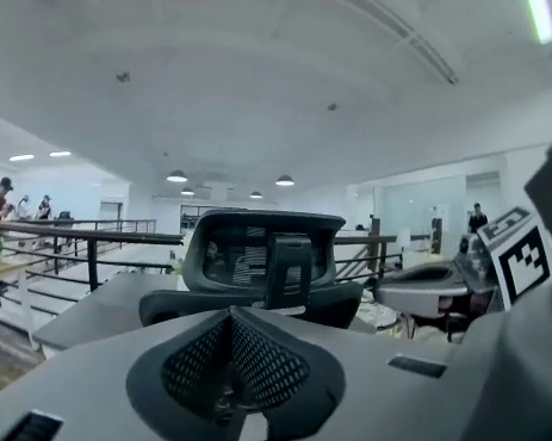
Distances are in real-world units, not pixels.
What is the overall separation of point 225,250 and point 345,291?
0.277 m

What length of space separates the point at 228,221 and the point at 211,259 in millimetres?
98

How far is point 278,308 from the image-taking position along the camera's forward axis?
0.276 metres

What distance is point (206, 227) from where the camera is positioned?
29.8 cm

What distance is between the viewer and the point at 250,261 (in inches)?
13.01

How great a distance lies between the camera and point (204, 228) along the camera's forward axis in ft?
0.984

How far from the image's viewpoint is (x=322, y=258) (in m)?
0.410

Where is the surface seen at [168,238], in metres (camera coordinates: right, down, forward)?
(-0.706, 0.129, 1.052)

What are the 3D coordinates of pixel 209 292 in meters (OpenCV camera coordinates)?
(-0.116, 0.132, 0.296)

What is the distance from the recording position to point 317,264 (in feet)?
1.326

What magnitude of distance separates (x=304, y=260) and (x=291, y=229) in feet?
0.180

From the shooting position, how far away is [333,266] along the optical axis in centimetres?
42.1

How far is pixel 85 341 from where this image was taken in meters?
0.279

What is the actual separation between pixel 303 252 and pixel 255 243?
3.65 inches

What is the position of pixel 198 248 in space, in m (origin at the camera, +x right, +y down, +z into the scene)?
(-0.146, 0.055, 0.319)

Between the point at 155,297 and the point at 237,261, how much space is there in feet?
0.547

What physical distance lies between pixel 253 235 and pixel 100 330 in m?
0.605

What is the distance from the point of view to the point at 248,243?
325mm
